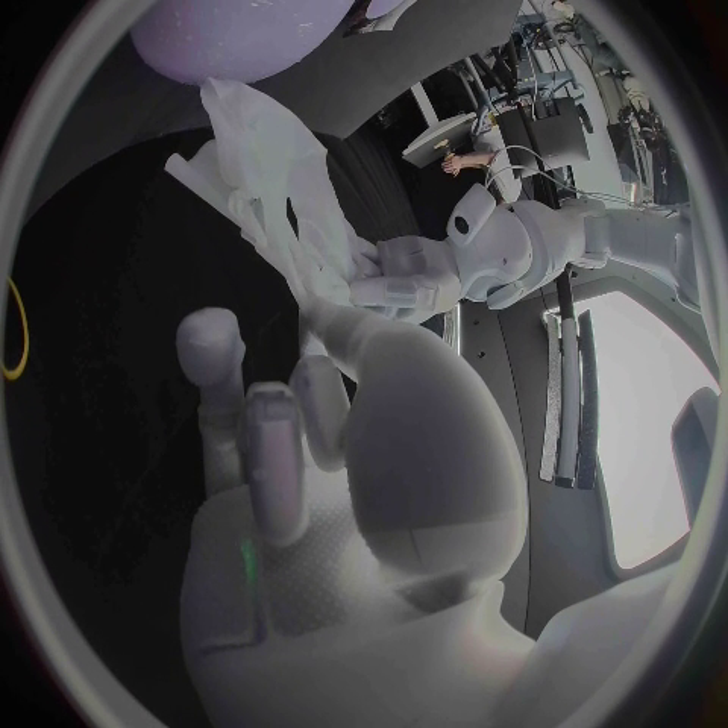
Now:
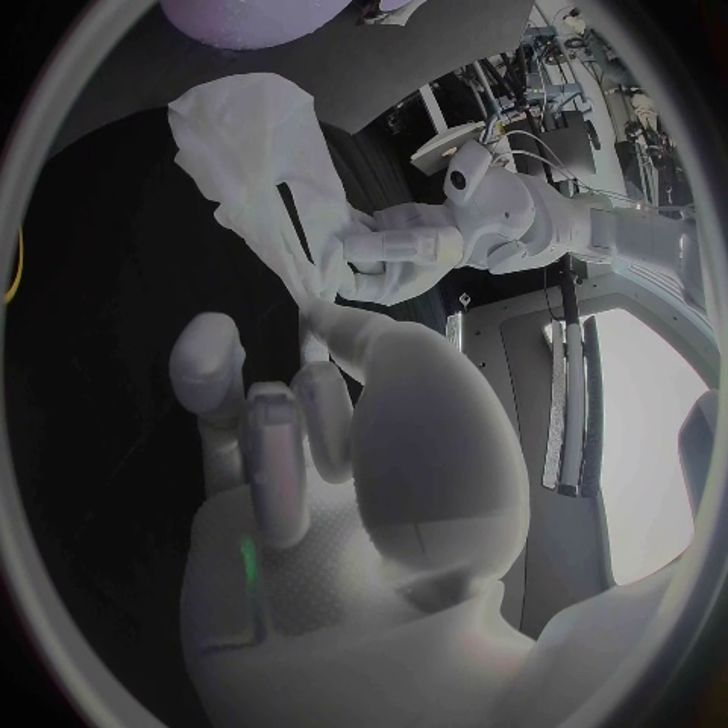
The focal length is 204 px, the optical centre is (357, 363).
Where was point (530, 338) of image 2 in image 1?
[528, 326]
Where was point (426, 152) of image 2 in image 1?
[418, 146]
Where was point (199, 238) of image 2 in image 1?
[197, 258]
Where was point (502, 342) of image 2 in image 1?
[500, 330]
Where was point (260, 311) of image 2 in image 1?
[261, 324]
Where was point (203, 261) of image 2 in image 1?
[203, 280]
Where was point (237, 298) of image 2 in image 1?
[238, 313]
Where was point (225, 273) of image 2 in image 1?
[224, 290]
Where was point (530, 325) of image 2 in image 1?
[527, 312]
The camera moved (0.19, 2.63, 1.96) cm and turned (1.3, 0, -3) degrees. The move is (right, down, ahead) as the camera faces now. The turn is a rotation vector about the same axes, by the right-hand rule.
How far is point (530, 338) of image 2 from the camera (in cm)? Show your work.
In image 1: (528, 326)
Lens distortion: too large to triangulate
Depth ≈ 172.3 cm
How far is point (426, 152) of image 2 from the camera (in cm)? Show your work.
In image 1: (418, 146)
Lens distortion: too large to triangulate
Depth ≈ 118.5 cm
